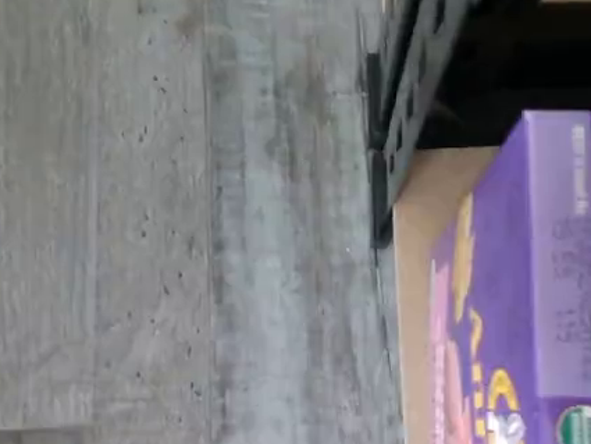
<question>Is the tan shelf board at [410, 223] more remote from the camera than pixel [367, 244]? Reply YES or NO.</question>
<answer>NO</answer>
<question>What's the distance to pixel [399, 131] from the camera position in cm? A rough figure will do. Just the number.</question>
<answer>32</answer>
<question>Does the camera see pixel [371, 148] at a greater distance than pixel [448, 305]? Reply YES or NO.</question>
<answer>YES</answer>
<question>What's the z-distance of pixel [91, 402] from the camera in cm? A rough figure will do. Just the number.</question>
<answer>43</answer>
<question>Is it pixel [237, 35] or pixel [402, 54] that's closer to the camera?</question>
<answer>pixel [402, 54]</answer>
